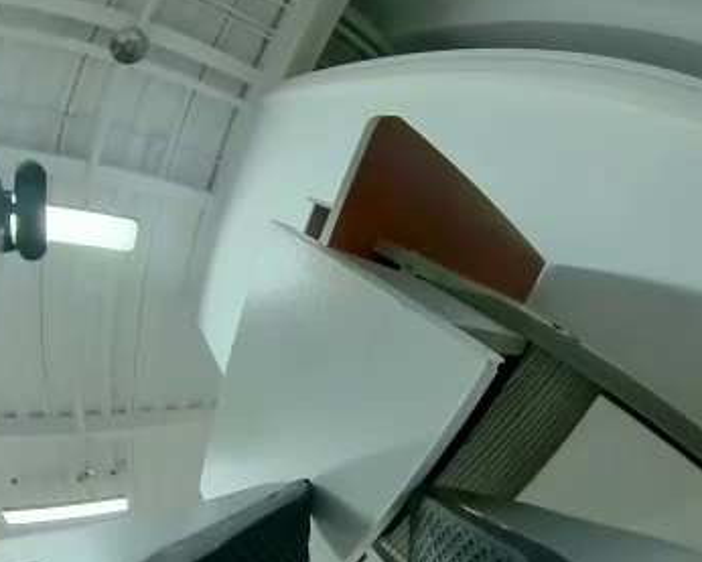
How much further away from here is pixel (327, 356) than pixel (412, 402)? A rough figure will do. Around 2 cm deeper.
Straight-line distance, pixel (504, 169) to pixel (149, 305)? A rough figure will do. It comes to 237 cm.
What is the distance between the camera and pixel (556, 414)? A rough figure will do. Estimated at 13 cm.
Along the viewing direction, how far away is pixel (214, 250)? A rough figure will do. Around 177 cm.
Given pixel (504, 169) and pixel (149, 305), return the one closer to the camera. Pixel (504, 169).
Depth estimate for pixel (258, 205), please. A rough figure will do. Around 140 cm.
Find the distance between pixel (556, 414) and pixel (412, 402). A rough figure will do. roughly 10 cm
